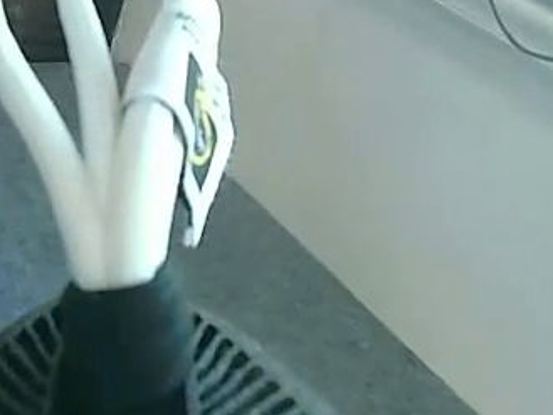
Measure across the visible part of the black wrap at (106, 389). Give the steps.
True size ≈ 1.7 cm
Edge pixels: (57, 388), (183, 392)
Size in pixels = √((183 − 57)² + (392 − 388)²) = 126 px
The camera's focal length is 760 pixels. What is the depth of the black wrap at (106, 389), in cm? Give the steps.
Depth = focal length × true size ÷ size in pixels = 760 × 1.7 ÷ 126 = 10.3 cm
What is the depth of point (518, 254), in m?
0.512
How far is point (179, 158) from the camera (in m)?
0.096
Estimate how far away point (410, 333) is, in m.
0.582
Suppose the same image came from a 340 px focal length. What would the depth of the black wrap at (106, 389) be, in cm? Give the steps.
Depth = focal length × true size ÷ size in pixels = 340 × 1.7 ÷ 126 = 4.6 cm
